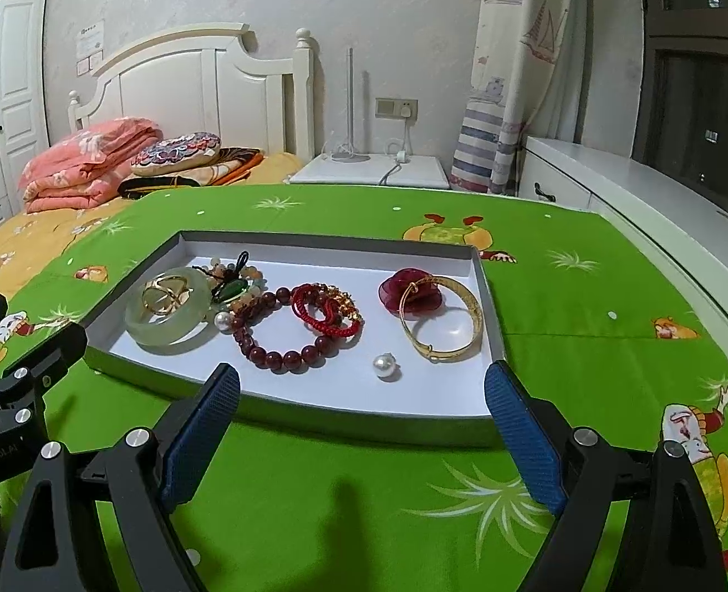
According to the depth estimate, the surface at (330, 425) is 167 mm from the camera.
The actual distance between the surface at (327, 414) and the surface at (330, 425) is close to 12 mm.
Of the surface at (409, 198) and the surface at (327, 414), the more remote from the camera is the surface at (409, 198).
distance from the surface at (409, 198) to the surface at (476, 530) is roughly 422 mm
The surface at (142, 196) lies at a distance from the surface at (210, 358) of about 1156 mm.
